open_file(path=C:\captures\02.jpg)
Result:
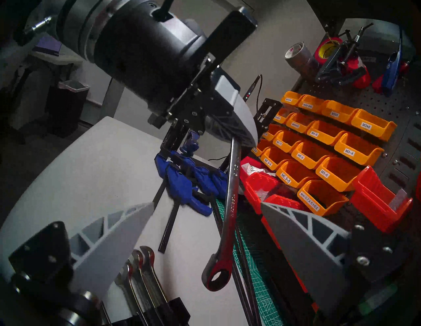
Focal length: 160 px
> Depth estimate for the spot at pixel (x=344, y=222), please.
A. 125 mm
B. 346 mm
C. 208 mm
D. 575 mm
B
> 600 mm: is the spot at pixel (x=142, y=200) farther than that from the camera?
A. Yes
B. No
B
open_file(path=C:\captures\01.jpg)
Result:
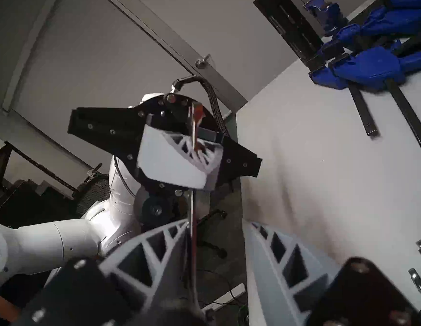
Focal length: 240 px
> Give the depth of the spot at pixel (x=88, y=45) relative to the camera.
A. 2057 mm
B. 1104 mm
A
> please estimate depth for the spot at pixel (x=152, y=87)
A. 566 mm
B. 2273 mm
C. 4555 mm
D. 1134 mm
B
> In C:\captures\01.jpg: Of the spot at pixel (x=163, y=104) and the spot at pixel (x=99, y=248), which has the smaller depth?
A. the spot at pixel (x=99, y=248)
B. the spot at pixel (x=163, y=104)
B
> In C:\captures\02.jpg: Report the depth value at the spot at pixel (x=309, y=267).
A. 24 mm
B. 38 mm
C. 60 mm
C
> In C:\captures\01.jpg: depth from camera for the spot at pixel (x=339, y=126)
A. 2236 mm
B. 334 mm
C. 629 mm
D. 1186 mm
B
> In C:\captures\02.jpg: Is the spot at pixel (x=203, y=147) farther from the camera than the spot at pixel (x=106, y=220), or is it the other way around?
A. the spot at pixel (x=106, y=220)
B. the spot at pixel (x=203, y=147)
B
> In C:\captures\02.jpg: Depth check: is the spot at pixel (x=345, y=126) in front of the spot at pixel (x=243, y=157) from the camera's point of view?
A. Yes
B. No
A
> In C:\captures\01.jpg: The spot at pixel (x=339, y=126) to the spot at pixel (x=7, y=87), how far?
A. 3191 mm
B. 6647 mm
A
